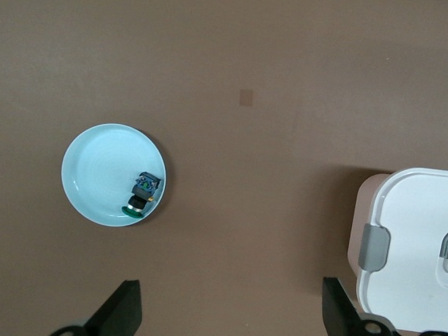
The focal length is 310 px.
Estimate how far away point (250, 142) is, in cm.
55.8
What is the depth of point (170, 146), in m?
0.556
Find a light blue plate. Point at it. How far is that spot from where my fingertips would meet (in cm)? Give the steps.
Where the fingertips would meet: at (233, 284), depth ≈ 16.4 cm
Light blue plate: at (109, 156), depth ≈ 55.3 cm
Ahead = object depth - fingertip depth = 55.3 - 16.4 = 38.9 cm
Right of the fingertips ≈ -25.0 cm
Down from the fingertips ≈ -8.4 cm
Total distance = √(ahead² + right² + down²) = √(38.9² + (-25.0)² + (-8.4)²) = 47.0 cm
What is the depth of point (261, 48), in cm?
54.1
